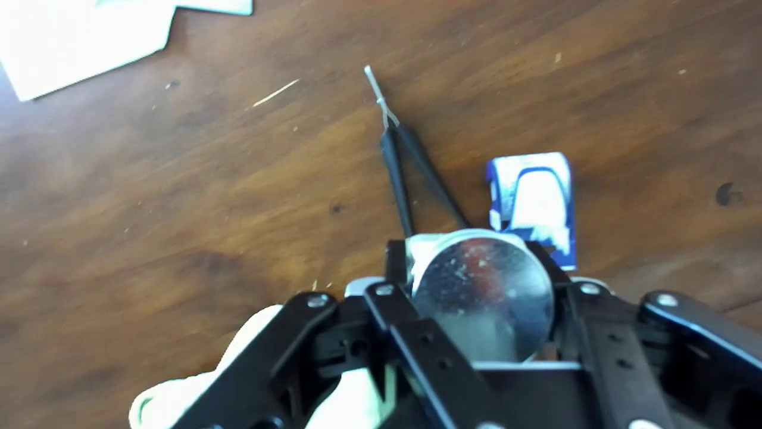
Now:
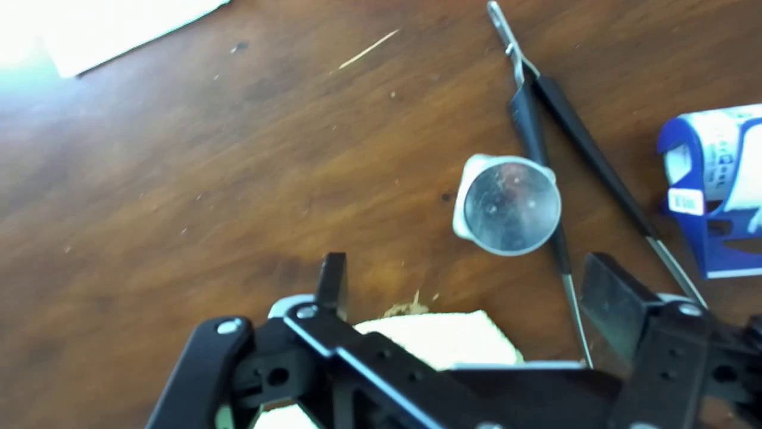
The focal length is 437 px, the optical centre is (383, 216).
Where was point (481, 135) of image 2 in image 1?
[361, 163]
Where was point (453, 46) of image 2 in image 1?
[341, 94]
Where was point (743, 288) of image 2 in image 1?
hidden
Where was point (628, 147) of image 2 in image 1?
[467, 176]
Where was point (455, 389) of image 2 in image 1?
on the gripper
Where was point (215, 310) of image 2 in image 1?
[154, 294]
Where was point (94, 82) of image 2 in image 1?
[49, 106]
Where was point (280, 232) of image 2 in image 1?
[206, 232]
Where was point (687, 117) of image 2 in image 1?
[497, 160]
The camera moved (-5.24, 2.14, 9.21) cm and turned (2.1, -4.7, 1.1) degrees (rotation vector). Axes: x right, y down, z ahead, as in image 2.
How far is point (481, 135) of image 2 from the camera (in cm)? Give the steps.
In image 1: (361, 163)
Lens distortion: small
Without the rotation = (361, 163) rotated by (-2.1, 4.7, -1.1) degrees = (396, 179)
Parallax in x = 396 − 481 = -85 px
Pixels from centre = 396 − 383 = 13 px
Depth = (focal length × move right − pixels from centre × move ahead) ÷ parallax = (437 × (-5.24) − 13 × 9.21) ÷ (-85) = (-2289.88 − 119.73) ÷ (-85) = -2409.61 ÷ (-85) = 28.3 cm
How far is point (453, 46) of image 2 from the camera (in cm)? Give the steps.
In image 1: (341, 94)
Lens distortion: small
Without the rotation = (341, 94) rotated by (-2.1, 4.7, -1.1) degrees = (375, 112)
Parallax in x = 375 − 453 = -78 px
Pixels from centre = 375 − 383 = -8 px
Depth = (focal length × move right − pixels from centre × move ahead) ÷ parallax = (437 × (-5.24) − (-8) × 9.21) ÷ (-78) = (-2289.88 − (-73.68)) ÷ (-78) = -2216.2 ÷ (-78) = 28.4 cm
